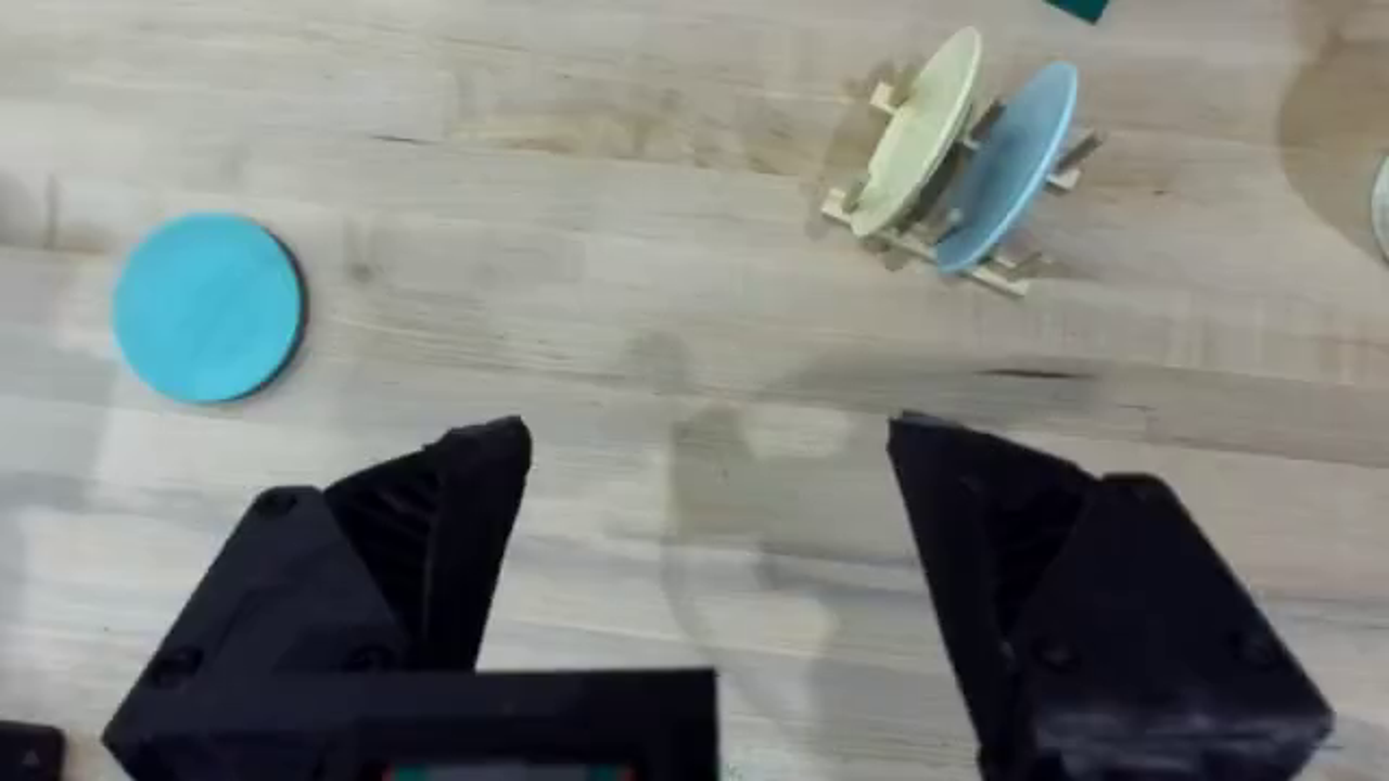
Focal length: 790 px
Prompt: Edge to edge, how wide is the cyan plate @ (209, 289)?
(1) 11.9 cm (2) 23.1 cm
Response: 1

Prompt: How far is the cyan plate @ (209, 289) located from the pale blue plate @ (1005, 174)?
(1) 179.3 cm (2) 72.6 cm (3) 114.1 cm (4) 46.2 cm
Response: 4

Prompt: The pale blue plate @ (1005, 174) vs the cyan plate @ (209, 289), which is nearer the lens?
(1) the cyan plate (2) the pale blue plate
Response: 2

